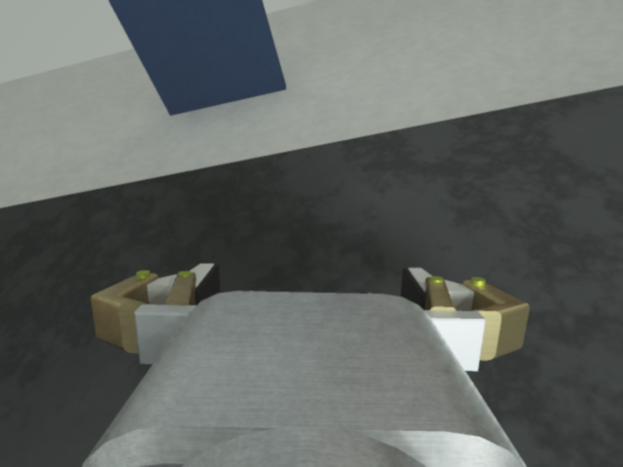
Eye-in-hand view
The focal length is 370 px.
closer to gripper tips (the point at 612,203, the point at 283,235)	The point at 283,235
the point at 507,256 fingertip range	0.11 metres
